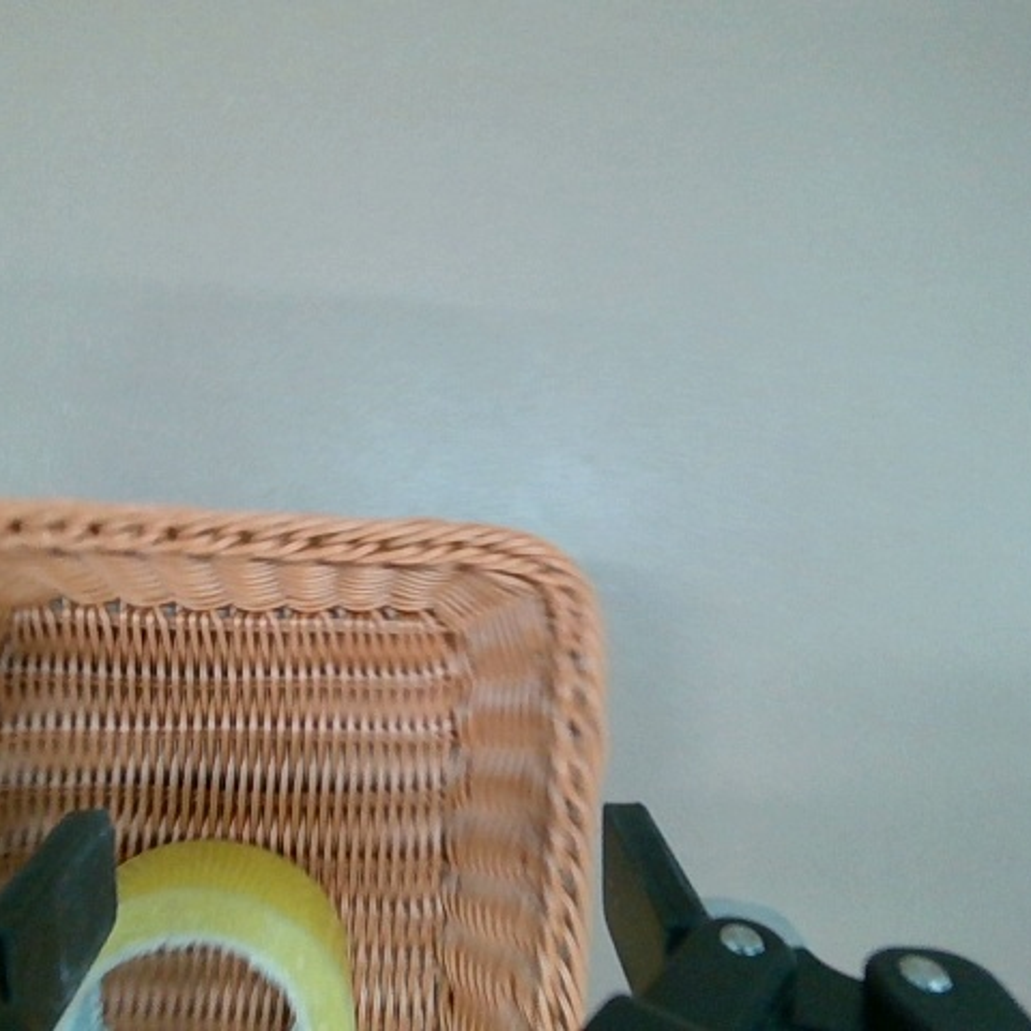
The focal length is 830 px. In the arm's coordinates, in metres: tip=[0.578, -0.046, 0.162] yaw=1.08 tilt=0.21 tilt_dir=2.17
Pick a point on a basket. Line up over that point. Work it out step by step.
Basket: at (361, 699)
Going straight down, the gripper lands at: (342, 703)
Error right in the image ≈ 0.007 m
Error up in the image ≈ 0.002 m
Image right, in the arm's axes = (cos(yaw), sin(yaw)) = (cos(1.08), sin(1.08)) = (0.471, 0.882)
Image up, in the arm's axes = (-sin(yaw), cos(yaw)) = (-0.882, 0.471)
Move = error right * image right + error up * image up = 0.007 * (0.471, 0.882) + 0.002 * (-0.882, 0.471) = (0.002, 0.007) m
Goal = tip + move = (0.578, -0.046) + (0.002, 0.007) = (0.580, -0.039) m
Distance to move = sqrt(0.002^2 + 0.007^2) = 0.007 m
Lined up already (within 0.02 m)? 0.007 < 0.02, so yes
